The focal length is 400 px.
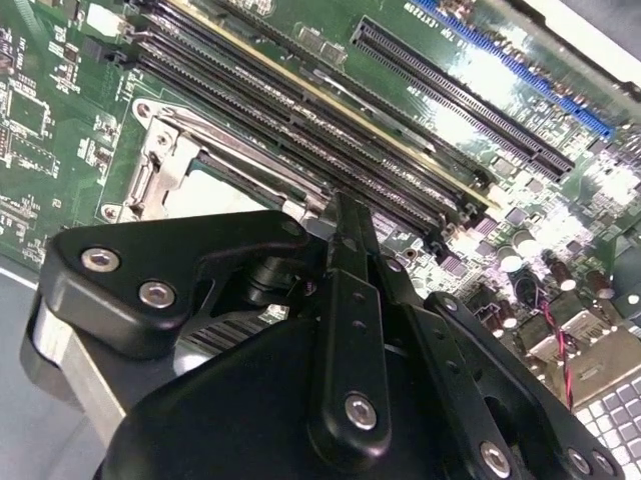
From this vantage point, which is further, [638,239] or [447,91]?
[638,239]

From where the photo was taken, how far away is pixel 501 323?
17.9 centimetres

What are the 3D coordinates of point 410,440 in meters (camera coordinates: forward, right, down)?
(0.070, 0.016, 0.036)

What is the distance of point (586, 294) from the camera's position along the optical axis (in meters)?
0.169

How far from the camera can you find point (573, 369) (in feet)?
0.562

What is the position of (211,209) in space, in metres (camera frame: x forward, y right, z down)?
(0.171, -0.046, -0.012)

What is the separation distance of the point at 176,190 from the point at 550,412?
151 mm

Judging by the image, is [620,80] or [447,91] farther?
[447,91]

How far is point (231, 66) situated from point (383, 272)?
3.67 inches

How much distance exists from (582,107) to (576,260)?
70mm

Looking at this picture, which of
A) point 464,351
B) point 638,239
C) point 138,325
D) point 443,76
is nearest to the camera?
point 138,325

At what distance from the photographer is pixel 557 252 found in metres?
0.168

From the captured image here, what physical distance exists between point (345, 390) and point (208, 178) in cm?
12.2

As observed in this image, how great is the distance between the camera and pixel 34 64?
0.513 ft

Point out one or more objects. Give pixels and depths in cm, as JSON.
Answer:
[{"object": "cpu", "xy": [215, 194], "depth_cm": 16.7}]

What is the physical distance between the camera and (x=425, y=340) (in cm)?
8.8

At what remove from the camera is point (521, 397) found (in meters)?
0.093

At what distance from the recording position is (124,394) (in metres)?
0.063
